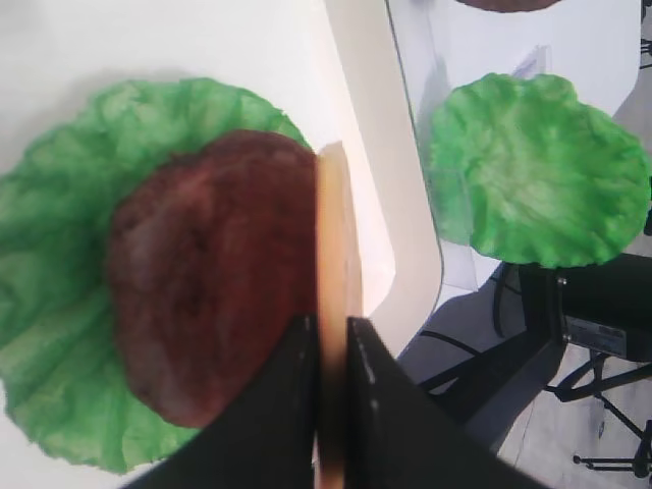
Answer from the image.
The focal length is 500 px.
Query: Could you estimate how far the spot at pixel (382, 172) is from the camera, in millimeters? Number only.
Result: 245
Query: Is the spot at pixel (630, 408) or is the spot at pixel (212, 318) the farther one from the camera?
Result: spot at pixel (630, 408)
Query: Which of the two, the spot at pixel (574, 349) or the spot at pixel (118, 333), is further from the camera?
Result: spot at pixel (574, 349)
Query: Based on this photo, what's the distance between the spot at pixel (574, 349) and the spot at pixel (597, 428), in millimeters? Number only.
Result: 3404
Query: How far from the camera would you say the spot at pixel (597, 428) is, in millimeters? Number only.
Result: 3287
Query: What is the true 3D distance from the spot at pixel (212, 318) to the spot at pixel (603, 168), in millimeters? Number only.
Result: 199
